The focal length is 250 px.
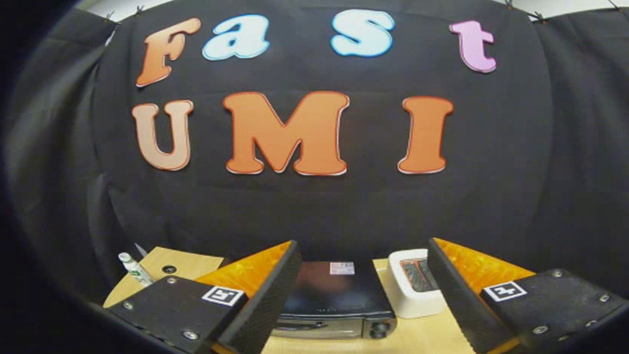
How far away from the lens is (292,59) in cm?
64.4

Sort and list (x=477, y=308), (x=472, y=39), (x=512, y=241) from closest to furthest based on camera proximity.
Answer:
(x=477, y=308)
(x=472, y=39)
(x=512, y=241)

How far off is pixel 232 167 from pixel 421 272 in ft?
2.038

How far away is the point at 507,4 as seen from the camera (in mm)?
512

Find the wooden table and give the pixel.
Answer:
[341,349]

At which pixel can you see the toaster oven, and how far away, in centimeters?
(334, 300), 41.9 centimeters

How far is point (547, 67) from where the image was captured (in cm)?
53.8

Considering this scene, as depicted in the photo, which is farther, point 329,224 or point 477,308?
point 329,224

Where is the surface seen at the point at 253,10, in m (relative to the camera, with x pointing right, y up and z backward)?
(-0.234, 0.598, -0.614)

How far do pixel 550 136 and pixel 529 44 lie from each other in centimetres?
44.1

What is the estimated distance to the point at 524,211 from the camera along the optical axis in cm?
69.0

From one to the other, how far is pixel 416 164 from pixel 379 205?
7.15 inches

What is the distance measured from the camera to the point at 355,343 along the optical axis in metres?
0.393

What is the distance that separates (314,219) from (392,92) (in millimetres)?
494

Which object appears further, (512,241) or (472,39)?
(512,241)

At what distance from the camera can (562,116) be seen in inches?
20.96

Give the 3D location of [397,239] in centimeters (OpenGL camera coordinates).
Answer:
(26.1, -24.0, -75.3)

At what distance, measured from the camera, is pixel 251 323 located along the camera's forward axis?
77mm

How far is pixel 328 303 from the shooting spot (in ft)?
1.345
